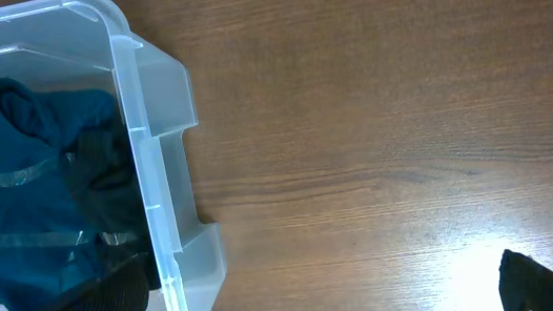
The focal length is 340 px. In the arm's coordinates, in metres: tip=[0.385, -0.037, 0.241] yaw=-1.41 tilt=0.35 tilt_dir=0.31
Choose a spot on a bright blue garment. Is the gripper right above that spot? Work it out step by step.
Bright blue garment: pixel (29, 123)
Going straight down, the gripper lands at: (322, 165)
Gap right in the picture ≈ -0.235 m
Gap up in the picture ≈ 0.042 m
Picture right, in the arm's axes = (cos(yaw), sin(yaw)) = (cos(-1.41), sin(-1.41)) = (0.160, -0.987)
Picture up, in the arm's axes = (-sin(yaw), cos(yaw)) = (0.987, 0.160)
Move = gap right × picture right + gap up × picture up = -0.235 × (0.160, -0.987) + 0.042 × (0.987, 0.160) = (0.004, 0.239) m
Target = tip + move = (0.385, -0.037) + (0.004, 0.239) = (0.389, 0.202) m
Length of the move = √(0.004² + 0.239²) = 0.239 m
Lined up (within 0.02 m)? 0.239 ≥ 0.02, so no
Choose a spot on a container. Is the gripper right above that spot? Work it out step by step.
Container: pixel (57, 42)
Going straight down, the gripper lands at: (322, 165)
Gap right in the picture ≈ -0.199 m
Gap up in the picture ≈ 0.103 m
Picture right, in the arm's axes = (cos(yaw), sin(yaw)) = (cos(-1.41), sin(-1.41)) = (0.160, -0.987)
Picture up, in the arm's axes = (-sin(yaw), cos(yaw)) = (0.987, 0.160)
Move = gap right × picture right + gap up × picture up = -0.199 × (0.160, -0.987) + 0.103 × (0.987, 0.160) = (0.070, 0.213) m
Target = tip + move = (0.385, -0.037) + (0.070, 0.213) = (0.455, 0.176) m
Length of the move = √(0.070² + 0.213²) = 0.224 m
Lined up (within 0.02 m)? 0.224 ≥ 0.02, so no
